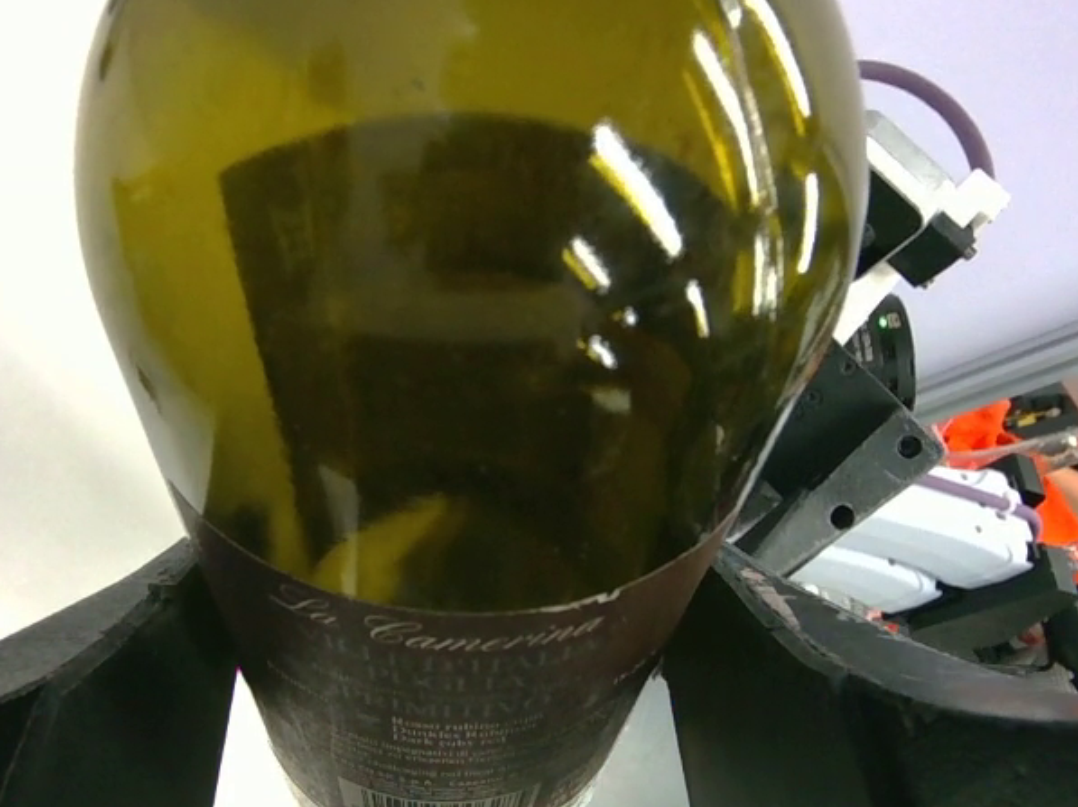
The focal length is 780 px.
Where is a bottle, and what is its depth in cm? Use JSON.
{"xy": [470, 213], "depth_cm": 5.9}
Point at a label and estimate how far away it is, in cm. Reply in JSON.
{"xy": [443, 715], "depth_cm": 8.7}
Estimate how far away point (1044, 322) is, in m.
0.65
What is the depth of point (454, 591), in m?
0.07
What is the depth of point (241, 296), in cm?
6.4
